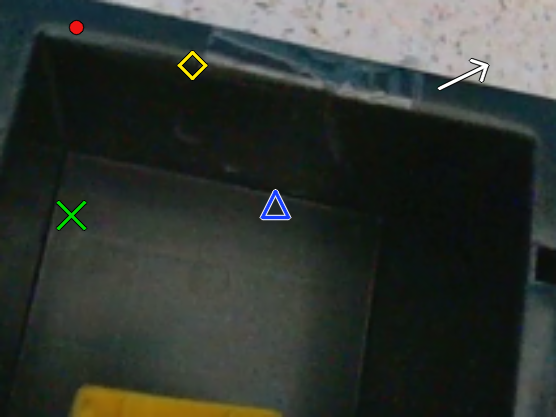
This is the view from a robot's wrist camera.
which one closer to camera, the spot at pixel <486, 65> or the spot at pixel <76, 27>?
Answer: The spot at pixel <76, 27> sits closer.
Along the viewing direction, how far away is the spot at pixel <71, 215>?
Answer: About 19.5 centimetres.
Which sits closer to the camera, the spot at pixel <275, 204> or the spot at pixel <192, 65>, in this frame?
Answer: The nearer one is the spot at pixel <192, 65>.
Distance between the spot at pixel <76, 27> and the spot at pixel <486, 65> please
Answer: My estimate is 15.5 centimetres.
